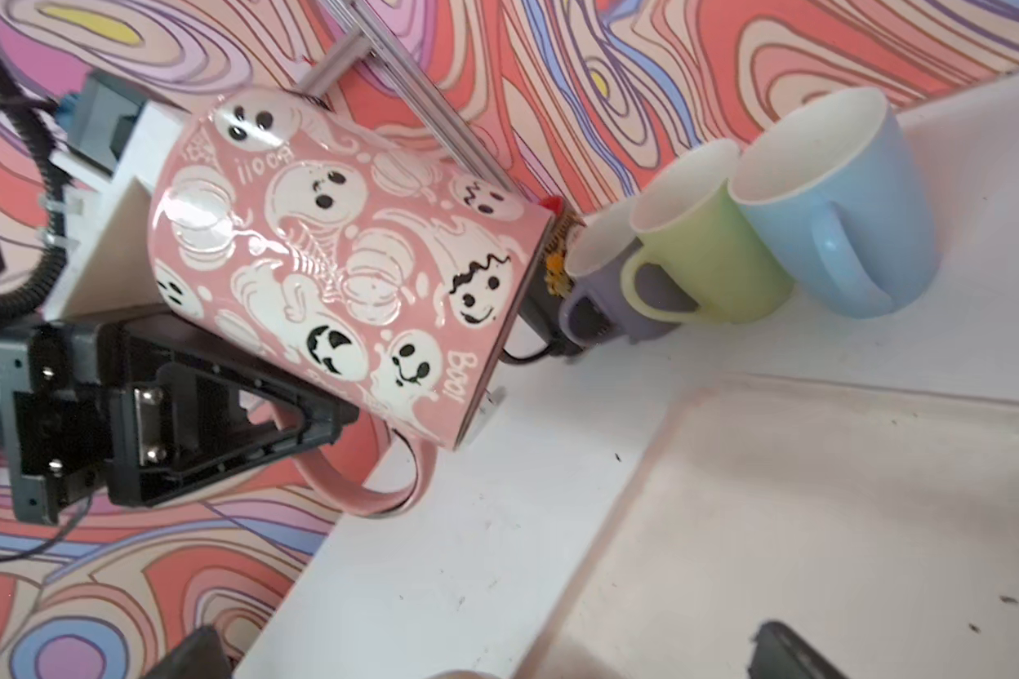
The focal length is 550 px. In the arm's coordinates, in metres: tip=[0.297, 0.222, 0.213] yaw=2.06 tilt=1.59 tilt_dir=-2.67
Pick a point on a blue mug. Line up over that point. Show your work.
Blue mug: pixel (830, 216)
Going straight down, the gripper lands: below the picture
Error right in the picture: about 0.146 m
Error up in the picture: about 0.198 m
Picture right, in the arm's axes = (cos(yaw), sin(yaw)) = (cos(2.06), sin(2.06)) = (-0.470, 0.883)
Picture up, in the arm's axes = (-sin(yaw), cos(yaw)) = (-0.883, -0.470)
Move = error right * picture right + error up * picture up = 0.146 * (-0.470, 0.883) + 0.198 * (-0.883, -0.470) = (-0.243, 0.036) m
Target = tip + move = (0.297, 0.222) + (-0.243, 0.036) = (0.054, 0.258) m
Distance to move = sqrt((-0.243)^2 + 0.036^2) = 0.246 m
Already lined up (within 0.02 m)? 0.246 >= 0.02, so no
